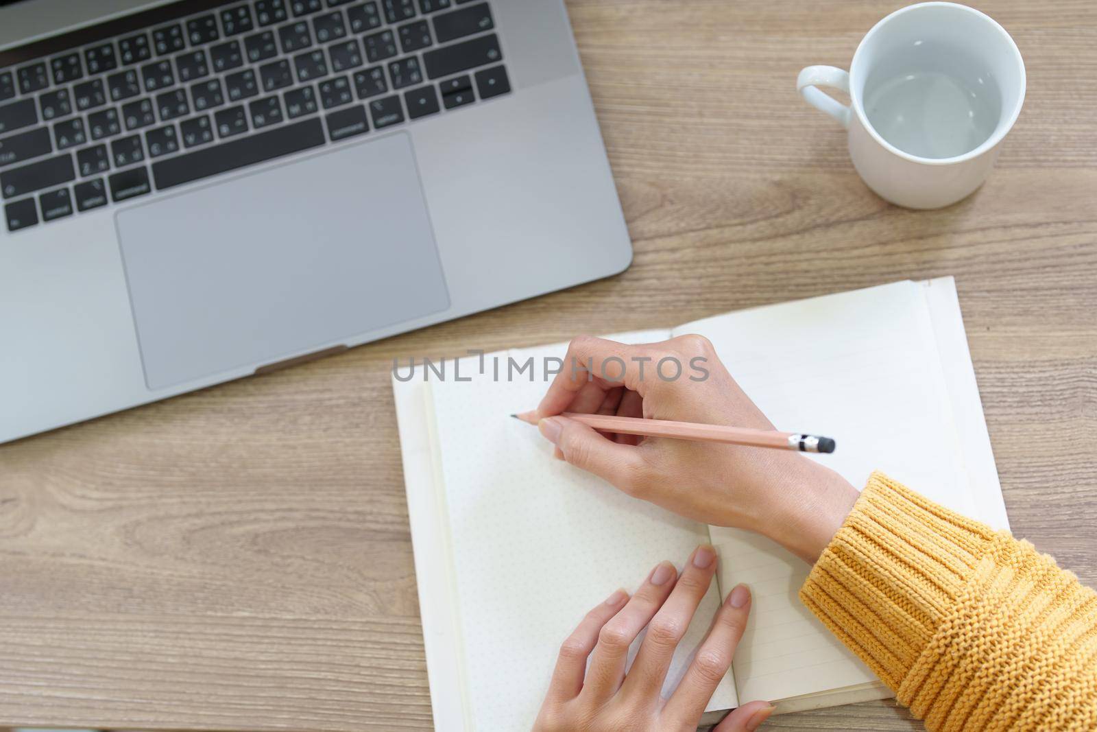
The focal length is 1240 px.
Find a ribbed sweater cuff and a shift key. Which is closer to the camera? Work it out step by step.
Ribbed sweater cuff: at (894, 574), depth ≈ 58.7 cm
Shift key: at (462, 56), depth ≈ 67.6 cm
Compare the depths: 58.7 < 67.6
Closer: ribbed sweater cuff
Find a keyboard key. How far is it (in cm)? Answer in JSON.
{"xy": [238, 153], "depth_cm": 68.0}
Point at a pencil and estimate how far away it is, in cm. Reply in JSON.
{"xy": [696, 431], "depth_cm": 57.2}
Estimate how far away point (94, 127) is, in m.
0.684
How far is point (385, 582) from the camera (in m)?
0.662
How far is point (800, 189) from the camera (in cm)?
67.5
